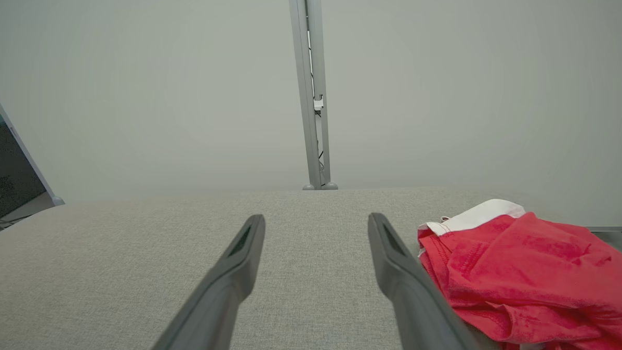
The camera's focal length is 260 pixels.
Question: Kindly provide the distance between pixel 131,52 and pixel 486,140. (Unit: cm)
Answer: 99.6

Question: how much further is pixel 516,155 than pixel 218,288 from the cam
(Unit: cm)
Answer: 63.5

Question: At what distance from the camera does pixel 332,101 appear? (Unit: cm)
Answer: 72.3

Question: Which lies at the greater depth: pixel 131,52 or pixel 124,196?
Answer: pixel 124,196

